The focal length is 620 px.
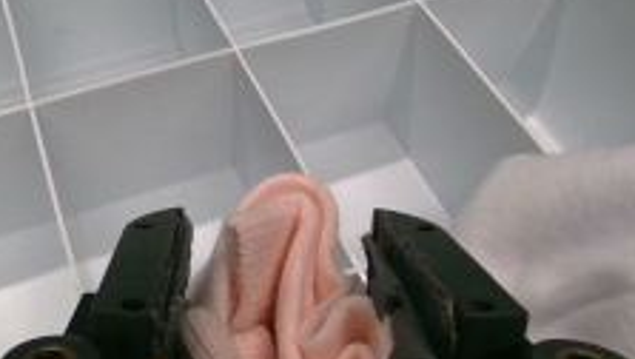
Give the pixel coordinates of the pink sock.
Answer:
[277,329]

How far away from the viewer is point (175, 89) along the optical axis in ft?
0.60

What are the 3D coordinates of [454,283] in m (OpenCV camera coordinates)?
(0.017, 0.013, 0.082)

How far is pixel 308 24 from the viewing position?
0.910 ft

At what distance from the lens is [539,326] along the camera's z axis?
0.12 metres

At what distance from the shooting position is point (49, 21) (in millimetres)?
229

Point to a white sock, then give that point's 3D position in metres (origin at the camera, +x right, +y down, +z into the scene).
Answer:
[619, 232], at (0.055, 0.010, 0.124)

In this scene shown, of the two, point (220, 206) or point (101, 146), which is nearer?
point (101, 146)

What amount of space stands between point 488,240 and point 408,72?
9.5cm

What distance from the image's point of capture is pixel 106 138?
7.32 inches

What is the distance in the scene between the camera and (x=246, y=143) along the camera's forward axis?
0.20m

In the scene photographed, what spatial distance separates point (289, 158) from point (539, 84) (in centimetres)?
12.4

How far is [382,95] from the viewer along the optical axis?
23.2 cm

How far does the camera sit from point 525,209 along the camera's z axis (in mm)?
134

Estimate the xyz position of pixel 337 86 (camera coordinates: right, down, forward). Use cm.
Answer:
(0.6, -3.1, 21.7)

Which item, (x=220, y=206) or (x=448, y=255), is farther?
(x=220, y=206)

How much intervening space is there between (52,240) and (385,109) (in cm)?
12.9

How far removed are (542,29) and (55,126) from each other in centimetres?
17.3

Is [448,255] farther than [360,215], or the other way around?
[360,215]
